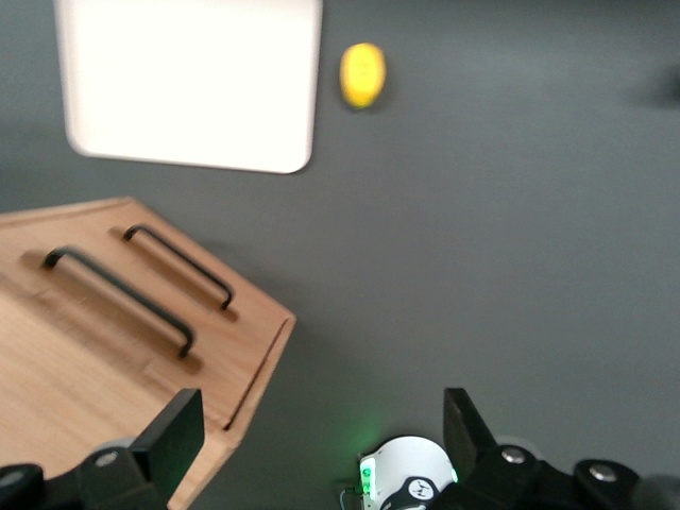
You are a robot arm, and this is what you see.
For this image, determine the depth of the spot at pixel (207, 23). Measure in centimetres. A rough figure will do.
59cm.
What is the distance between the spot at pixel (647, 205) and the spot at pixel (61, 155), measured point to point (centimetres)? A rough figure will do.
93cm.
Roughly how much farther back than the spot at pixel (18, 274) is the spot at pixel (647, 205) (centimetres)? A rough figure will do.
25cm.
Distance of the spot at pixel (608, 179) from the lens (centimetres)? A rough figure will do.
62cm.
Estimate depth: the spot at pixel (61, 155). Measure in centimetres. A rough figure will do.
65cm.
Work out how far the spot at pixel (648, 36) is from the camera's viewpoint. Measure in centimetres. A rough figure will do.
57cm.
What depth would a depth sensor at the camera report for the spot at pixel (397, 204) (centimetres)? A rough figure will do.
65cm.
